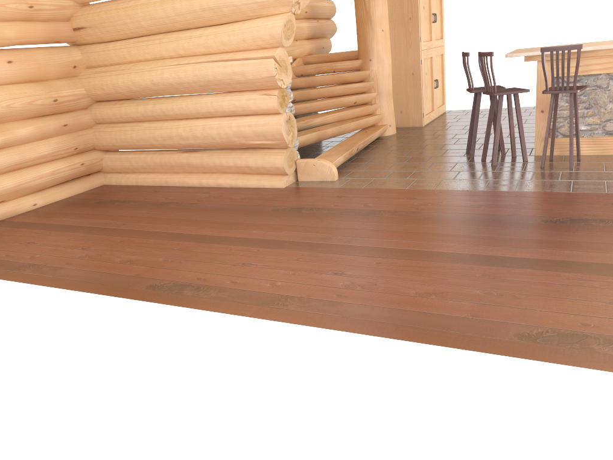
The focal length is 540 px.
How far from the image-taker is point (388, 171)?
6773 millimetres

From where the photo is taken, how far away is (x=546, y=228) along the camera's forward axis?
14.3 ft

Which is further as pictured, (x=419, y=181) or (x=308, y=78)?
(x=308, y=78)

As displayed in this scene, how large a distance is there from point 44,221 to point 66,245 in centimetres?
125

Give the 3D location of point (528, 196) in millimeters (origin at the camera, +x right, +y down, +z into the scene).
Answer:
(2154, -325, 5199)

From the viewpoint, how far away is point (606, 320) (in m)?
2.95

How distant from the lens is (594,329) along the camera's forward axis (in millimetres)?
2883

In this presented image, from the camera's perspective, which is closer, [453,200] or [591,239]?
[591,239]

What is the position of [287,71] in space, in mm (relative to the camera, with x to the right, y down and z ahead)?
(-226, -1878, 6349)

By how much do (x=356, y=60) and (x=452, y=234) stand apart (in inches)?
212

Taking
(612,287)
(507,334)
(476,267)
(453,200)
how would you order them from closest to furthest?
1. (507,334)
2. (612,287)
3. (476,267)
4. (453,200)

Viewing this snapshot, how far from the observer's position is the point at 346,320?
3262mm

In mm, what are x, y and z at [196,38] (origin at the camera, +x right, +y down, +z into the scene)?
(-1351, -2342, 6567)

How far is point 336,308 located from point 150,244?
2367 millimetres

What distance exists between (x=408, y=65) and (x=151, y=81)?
15.6 ft

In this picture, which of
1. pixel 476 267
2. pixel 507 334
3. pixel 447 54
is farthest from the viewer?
pixel 447 54

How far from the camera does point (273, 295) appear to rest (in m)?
3.71

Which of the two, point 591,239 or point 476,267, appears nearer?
point 476,267

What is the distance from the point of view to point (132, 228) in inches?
221

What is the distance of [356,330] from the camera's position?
3141 mm

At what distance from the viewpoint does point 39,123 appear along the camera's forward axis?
274 inches

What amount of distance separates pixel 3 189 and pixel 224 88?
2967 millimetres

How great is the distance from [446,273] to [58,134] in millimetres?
5792
